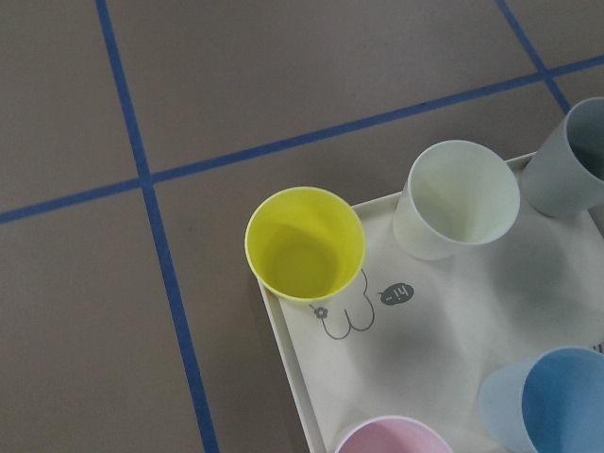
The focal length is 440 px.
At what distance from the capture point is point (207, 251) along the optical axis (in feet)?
1.181

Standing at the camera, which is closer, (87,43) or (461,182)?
(461,182)

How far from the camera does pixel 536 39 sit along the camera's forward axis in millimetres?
452

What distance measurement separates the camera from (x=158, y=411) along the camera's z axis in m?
0.318

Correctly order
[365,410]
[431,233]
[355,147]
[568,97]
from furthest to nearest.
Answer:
1. [568,97]
2. [355,147]
3. [365,410]
4. [431,233]

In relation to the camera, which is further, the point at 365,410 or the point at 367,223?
the point at 367,223

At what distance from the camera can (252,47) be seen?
1.409ft

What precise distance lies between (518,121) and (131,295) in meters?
0.381

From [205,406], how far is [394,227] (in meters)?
0.202

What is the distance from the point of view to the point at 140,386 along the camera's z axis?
1.060 ft

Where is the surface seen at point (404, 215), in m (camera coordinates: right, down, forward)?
(0.074, -0.010, 0.317)

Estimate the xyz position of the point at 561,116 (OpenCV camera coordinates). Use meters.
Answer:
(0.249, -0.109, 0.422)

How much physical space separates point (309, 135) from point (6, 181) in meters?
0.263

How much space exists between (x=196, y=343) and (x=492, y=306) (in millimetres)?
236

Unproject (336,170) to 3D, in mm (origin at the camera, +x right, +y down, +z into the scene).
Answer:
(30, -52, 391)

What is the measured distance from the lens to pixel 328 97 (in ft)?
1.362

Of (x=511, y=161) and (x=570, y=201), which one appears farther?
(x=511, y=161)

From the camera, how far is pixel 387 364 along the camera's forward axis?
0.336 metres

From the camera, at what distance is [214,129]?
39.7 centimetres

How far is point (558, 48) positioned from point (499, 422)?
37.7cm

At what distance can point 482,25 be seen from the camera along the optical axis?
1.491 feet

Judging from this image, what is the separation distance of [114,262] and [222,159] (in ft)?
0.410

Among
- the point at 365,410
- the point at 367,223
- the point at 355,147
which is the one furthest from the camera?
the point at 355,147
